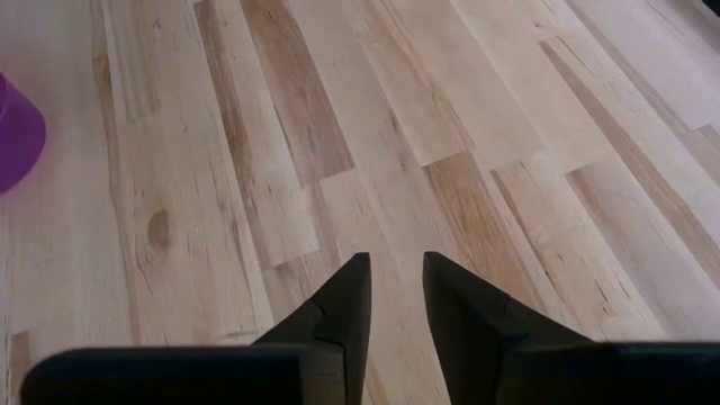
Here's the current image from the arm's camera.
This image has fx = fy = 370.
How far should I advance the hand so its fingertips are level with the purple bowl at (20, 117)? 198 mm
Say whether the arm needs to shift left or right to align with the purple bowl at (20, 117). Left
